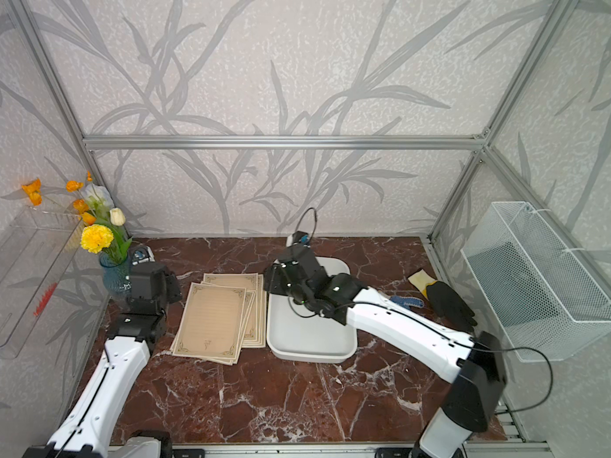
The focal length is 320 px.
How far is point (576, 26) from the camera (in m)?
0.707
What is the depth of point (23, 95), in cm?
75.5
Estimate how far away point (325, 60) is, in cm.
82.1
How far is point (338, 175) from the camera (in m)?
1.085
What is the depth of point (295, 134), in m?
0.970
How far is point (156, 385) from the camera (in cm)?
88.1
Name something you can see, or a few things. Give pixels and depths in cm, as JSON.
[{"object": "yellow orange artificial flowers", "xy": [102, 233], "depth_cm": 78.9}, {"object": "red pen", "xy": [45, 299], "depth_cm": 67.1}, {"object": "aluminium cage frame", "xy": [482, 144], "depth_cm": 95.7}]
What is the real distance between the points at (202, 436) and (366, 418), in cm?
41.6
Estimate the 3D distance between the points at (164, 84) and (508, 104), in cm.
92.1
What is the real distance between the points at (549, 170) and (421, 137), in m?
0.328
